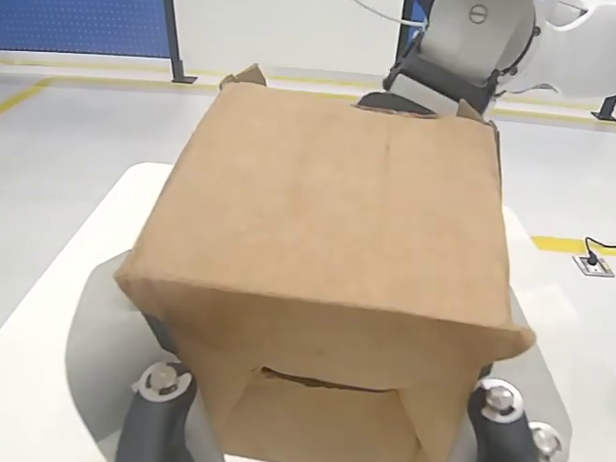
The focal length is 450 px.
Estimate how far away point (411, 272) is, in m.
0.089
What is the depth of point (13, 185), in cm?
177.7
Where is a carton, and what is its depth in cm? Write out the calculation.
Location: (333, 224)
Endpoints: (132, 250), (512, 315)
Apparent size = sqrt((512 - 132)^2 + (315 - 250)^2) = 386 px
Actual size ≈ 7.6 cm
Depth = focal length * actual size / apparent size = 450 * 7.6 / 386 = 8.9 cm
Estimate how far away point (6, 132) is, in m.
2.160
